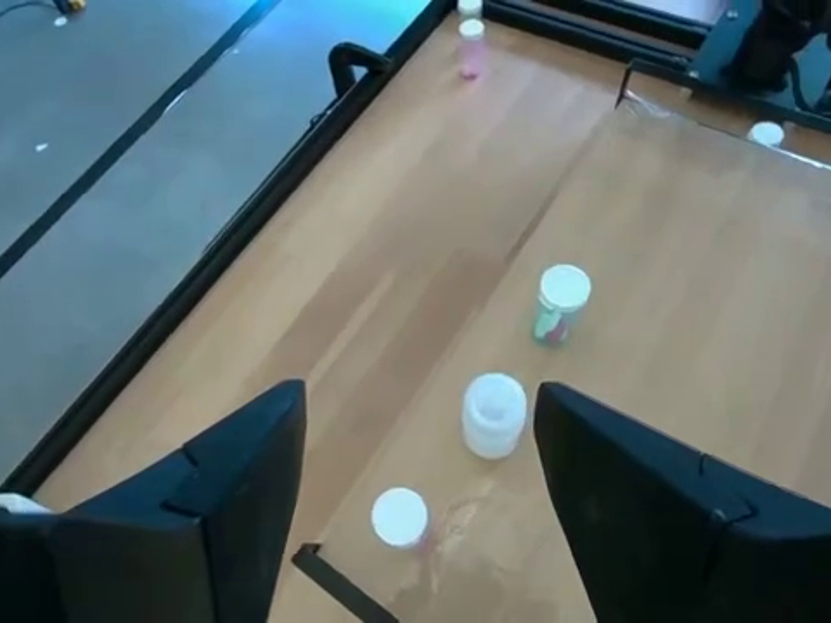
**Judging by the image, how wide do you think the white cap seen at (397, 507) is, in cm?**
Approx. 2.5 cm

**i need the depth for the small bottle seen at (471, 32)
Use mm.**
Approx. 625 mm

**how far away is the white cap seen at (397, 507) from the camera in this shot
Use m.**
Approx. 0.263 m

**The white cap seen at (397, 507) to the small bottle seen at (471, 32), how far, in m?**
Approx. 0.556 m

